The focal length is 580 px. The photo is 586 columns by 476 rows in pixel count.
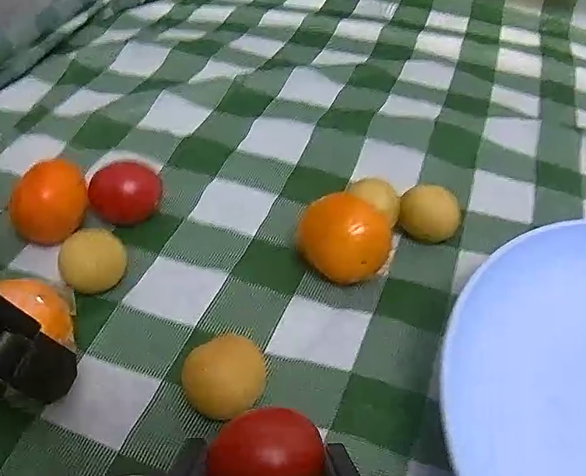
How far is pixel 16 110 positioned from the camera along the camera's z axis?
330 mm

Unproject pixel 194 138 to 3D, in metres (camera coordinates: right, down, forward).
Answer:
(-0.052, -0.054, 0.307)

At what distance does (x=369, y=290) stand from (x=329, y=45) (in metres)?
0.238

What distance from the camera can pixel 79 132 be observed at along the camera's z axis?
30.9 cm

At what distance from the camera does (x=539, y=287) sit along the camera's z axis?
21.8cm

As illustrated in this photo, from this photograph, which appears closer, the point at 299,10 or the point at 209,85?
the point at 209,85

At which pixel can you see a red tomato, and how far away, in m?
(266, 457), 0.124 m

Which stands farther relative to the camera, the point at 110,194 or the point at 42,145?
the point at 42,145

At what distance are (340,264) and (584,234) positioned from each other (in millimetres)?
108

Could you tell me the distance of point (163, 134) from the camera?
0.309 m

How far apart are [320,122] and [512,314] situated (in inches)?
6.40

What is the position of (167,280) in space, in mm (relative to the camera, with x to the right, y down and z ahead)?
(-51, 17, 234)

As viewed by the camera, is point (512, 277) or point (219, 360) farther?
point (512, 277)

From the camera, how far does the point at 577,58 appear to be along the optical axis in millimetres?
411

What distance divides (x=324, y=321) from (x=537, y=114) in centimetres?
22.5

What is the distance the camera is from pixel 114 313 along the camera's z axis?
219mm

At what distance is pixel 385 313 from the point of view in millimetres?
226

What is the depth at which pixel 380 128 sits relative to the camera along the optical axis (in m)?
0.320
